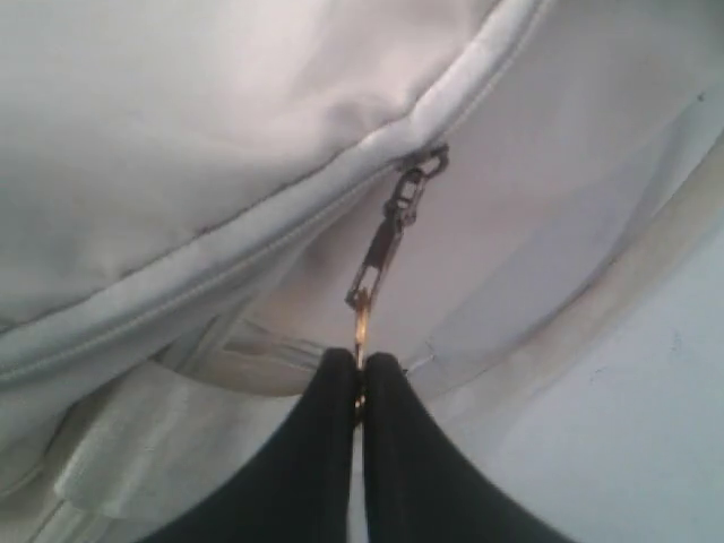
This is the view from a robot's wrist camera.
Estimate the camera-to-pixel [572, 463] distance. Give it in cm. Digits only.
25.3
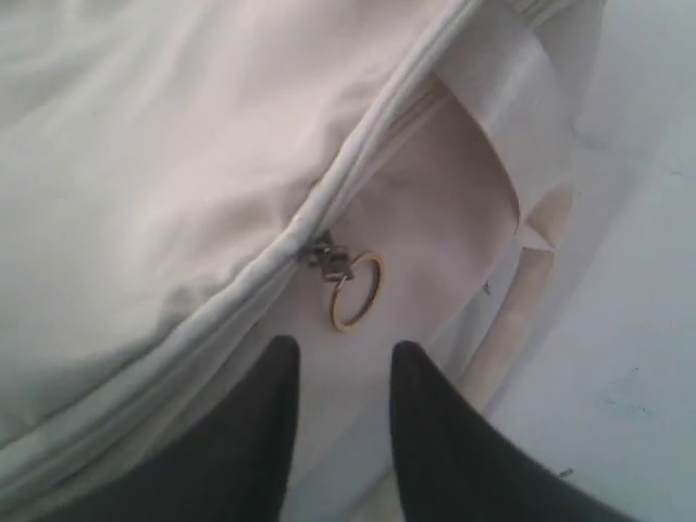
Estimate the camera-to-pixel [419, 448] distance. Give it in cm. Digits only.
8.9
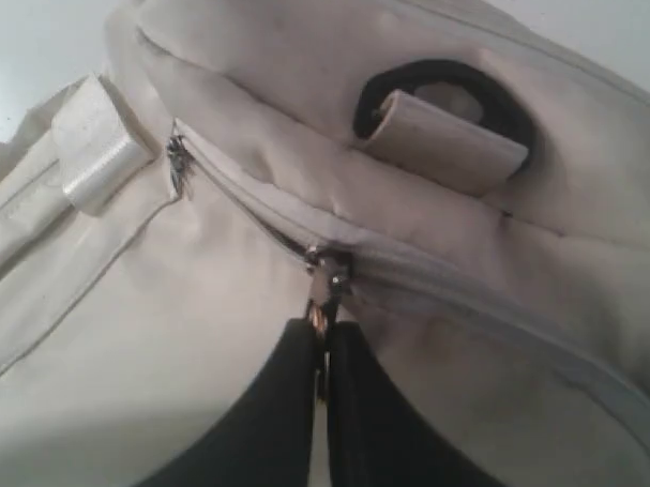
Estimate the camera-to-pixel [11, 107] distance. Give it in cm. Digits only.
41.2
